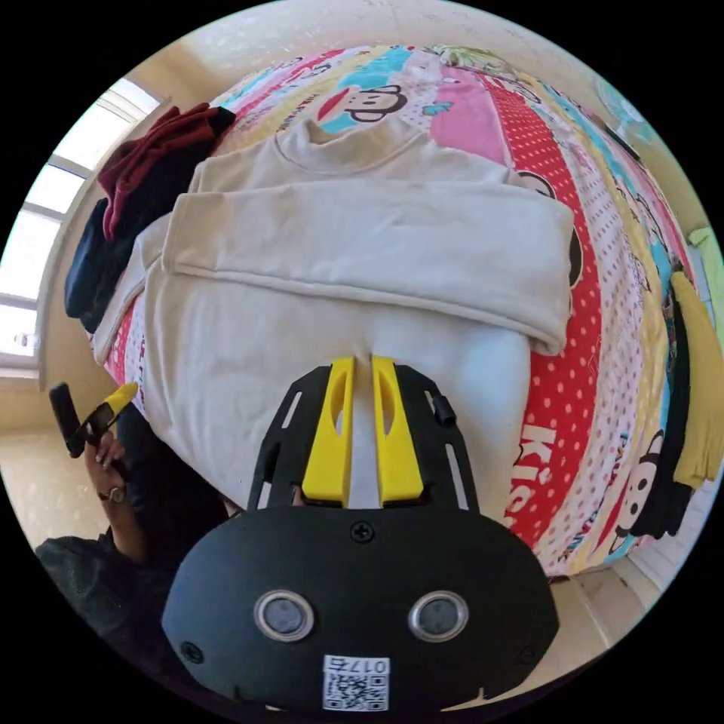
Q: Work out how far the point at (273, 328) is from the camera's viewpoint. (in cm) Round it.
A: From where the picture was taken, the point at (273, 328) is about 16 centimeters away.
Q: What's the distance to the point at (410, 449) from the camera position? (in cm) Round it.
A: The camera sees the point at (410, 449) at a depth of 7 centimeters.
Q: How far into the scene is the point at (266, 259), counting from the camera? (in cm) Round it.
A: The point at (266, 259) lies at roughly 15 centimeters from the camera.
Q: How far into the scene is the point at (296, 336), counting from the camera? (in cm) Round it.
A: From the lens, the point at (296, 336) is about 15 centimeters away.
